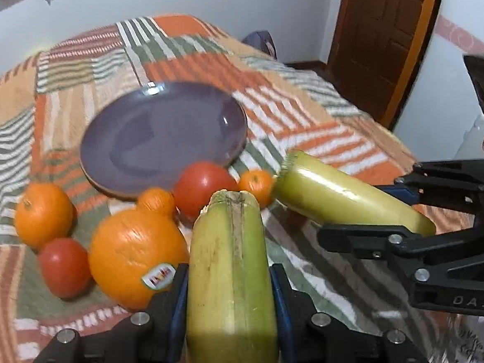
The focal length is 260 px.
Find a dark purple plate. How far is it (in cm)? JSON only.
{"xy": [140, 143], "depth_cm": 26.3}
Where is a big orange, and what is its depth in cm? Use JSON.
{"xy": [138, 250], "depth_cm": 14.0}
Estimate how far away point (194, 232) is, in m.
0.109
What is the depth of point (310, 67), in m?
1.937
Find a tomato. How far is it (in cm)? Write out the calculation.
Pixel: (202, 179)
Edge pixels: (176, 203), (226, 169)
Size in pixels = √((226 − 176)² + (203 − 169)²) = 60 px
Real size ≈ 4.5 cm
Distance from the camera = focal length × real size / size in pixels = 260 × 4.5 / 60 = 19.5 cm
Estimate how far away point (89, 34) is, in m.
0.457
